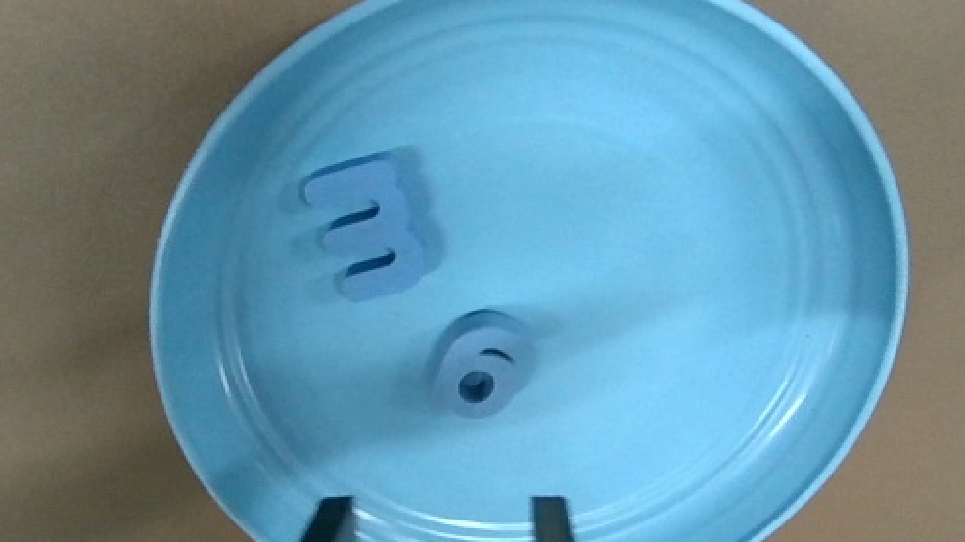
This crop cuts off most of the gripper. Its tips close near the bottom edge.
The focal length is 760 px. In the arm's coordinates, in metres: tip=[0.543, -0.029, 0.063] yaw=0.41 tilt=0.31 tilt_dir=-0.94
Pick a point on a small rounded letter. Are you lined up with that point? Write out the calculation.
Small rounded letter: pixel (480, 364)
Where the gripper would land: (438, 376)
Gap right in the image ≈ 0.012 m
Gap up in the image ≈ 0.003 m
Image right, in the arm's axes = (cos(yaw), sin(yaw)) = (cos(0.41), sin(0.41)) = (0.917, 0.399)
Image up, in the arm's axes = (-sin(yaw), cos(yaw)) = (-0.399, 0.917)
Move = gap right * image right + gap up * image up = 0.012 * (0.917, 0.399) + 0.003 * (-0.399, 0.917) = (0.010, 0.008) m
Target = tip + move = (0.543, -0.029) + (0.010, 0.008) = (0.553, -0.021) m
Distance to move = sqrt(0.010^2 + 0.008^2) = 0.013 m
Lined up (within 0.02 m)? 0.013 < 0.02, so yes
